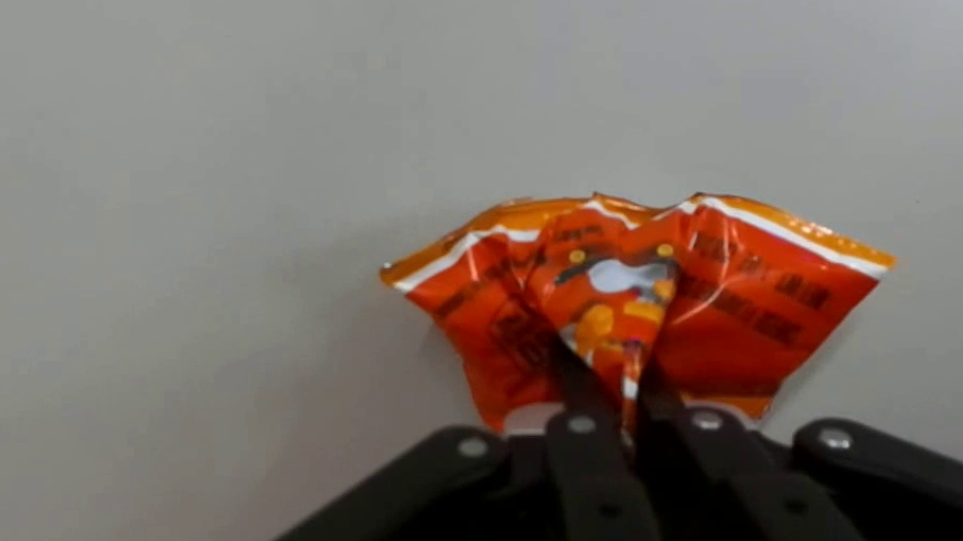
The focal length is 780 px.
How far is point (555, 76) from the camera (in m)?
0.187
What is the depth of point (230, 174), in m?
0.190
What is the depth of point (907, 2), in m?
0.186
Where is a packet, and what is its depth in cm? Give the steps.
Position in the image: (761, 304)
Edges: (431, 319), (864, 298)
Apparent size = sqrt((864 - 431)^2 + (319 - 298)^2) = 434 px
Real size: about 8.6 cm
Distance from the camera = focal length * real size / apparent size = 780 * 8.6 / 434 = 15.5 cm
